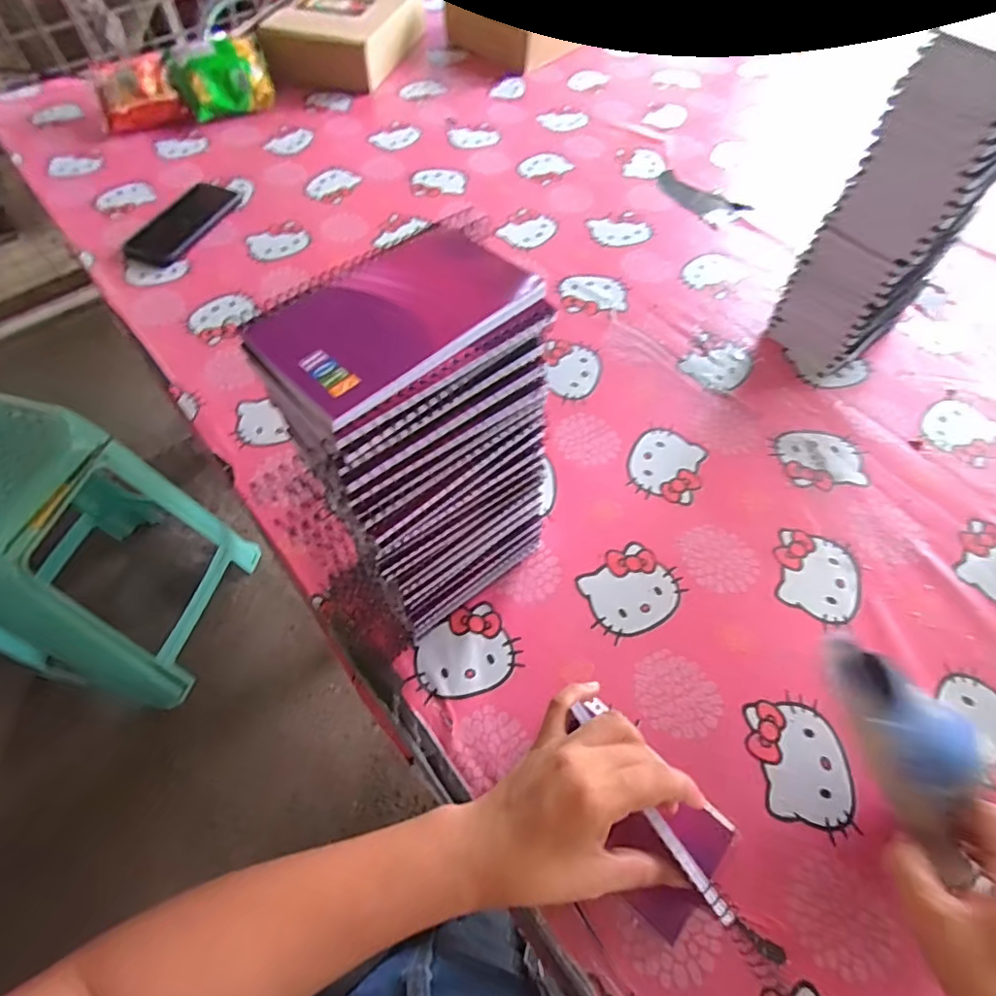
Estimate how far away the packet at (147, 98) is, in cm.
87.3
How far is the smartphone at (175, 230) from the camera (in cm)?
73.8
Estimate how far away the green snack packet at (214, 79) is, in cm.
89.3
